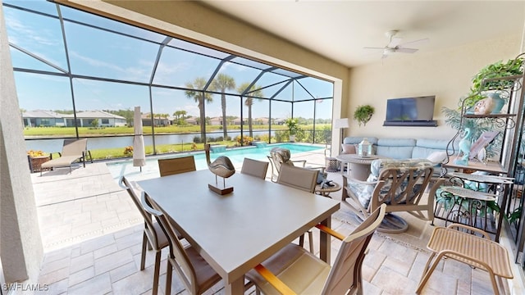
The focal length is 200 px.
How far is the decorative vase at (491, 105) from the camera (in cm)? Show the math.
Opposite edges: (475, 103), (504, 103)
Real size ≈ 30.2 cm
Size in pixels = 504 - 475 = 29 px
Distance from the camera = focal length × real size / size in pixels = 200 × 30.2 / 29 = 208.3 cm
